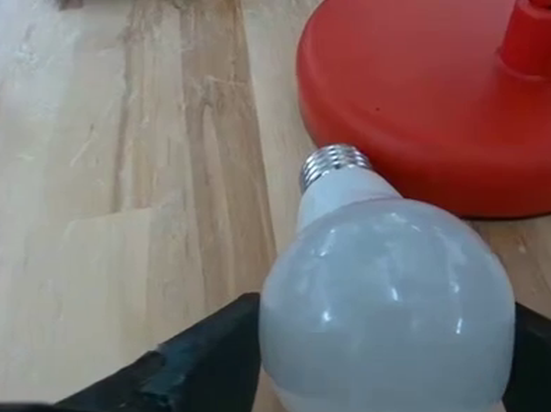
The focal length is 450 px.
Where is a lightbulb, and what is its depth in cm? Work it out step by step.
Pixel: (388, 313)
Edges: (270, 273), (510, 352)
Size in pixels = sqrt((510 - 270)**2 + (352 - 273)**2) = 253 px
Actual size ~ 5.1 cm
Depth = focal length * actual size / size in pixels = 450 * 5.1 / 253 = 9.1 cm
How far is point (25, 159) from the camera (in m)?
0.19
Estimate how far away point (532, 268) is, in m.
0.15
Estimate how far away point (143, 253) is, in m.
0.16
